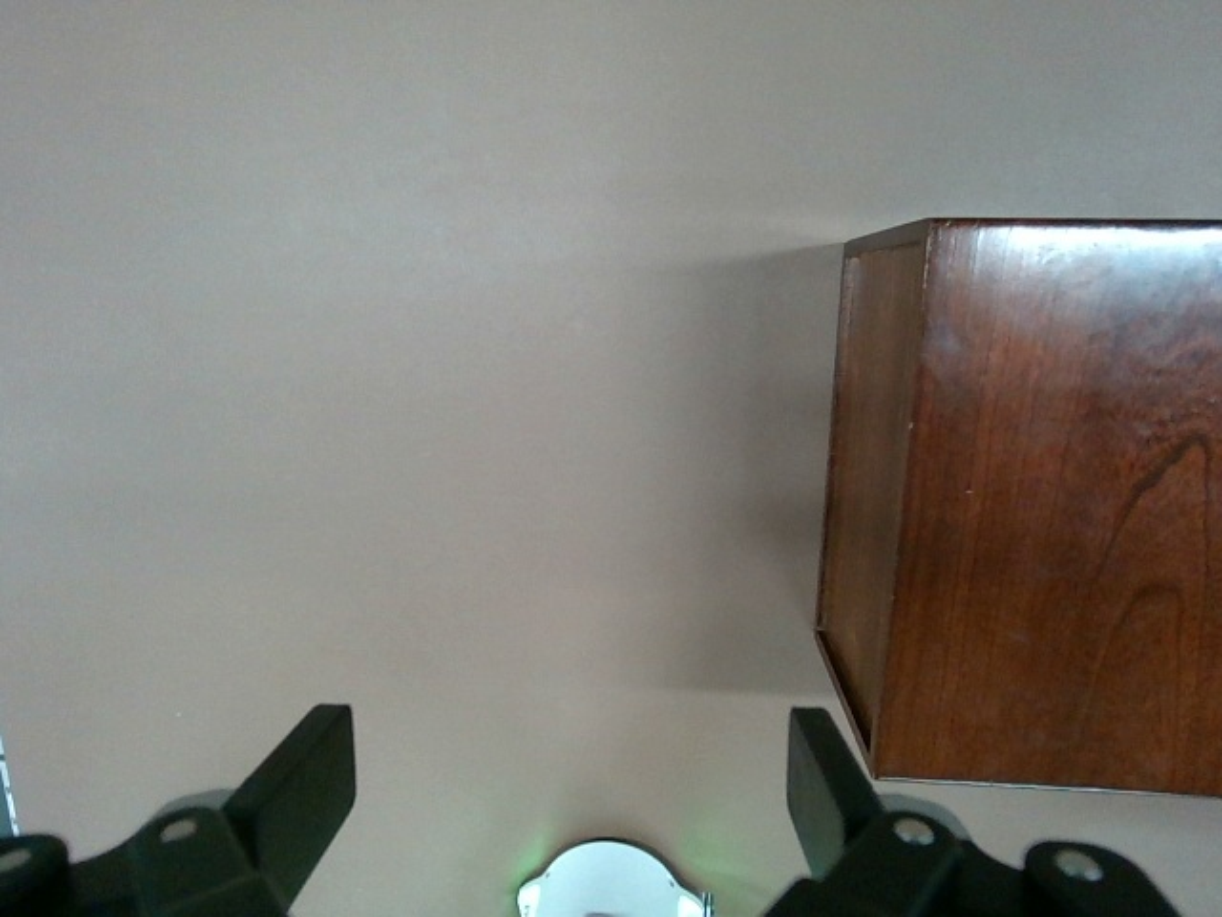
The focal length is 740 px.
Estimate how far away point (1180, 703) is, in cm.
44.5
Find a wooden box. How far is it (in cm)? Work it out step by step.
Position in the image: (1020, 591)
Endpoints: (1019, 220), (1019, 782)
Size in pixels = 782 - 220 = 562 px
Real size ~ 34.0 cm
Depth = focal length * real size / size in pixels = 740 * 34.0 / 562 = 44.8 cm
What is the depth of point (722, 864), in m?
0.74
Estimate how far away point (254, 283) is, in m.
0.65
